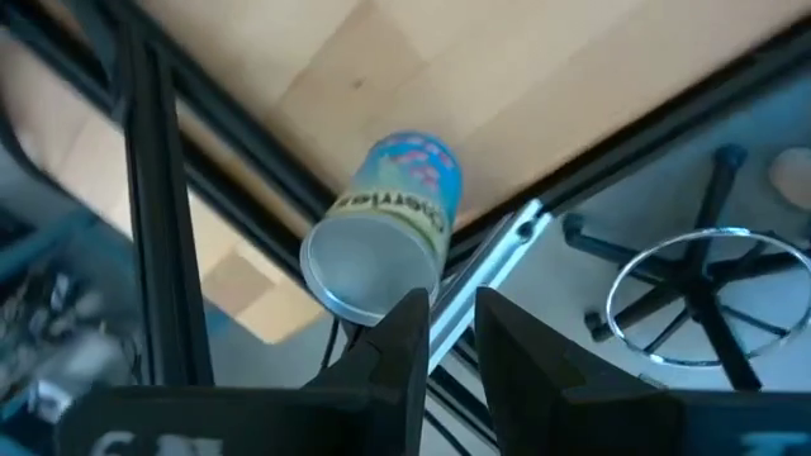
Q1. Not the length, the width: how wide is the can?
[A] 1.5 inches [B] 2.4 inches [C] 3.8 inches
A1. B

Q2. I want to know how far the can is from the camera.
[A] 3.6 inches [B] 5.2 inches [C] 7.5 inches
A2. C

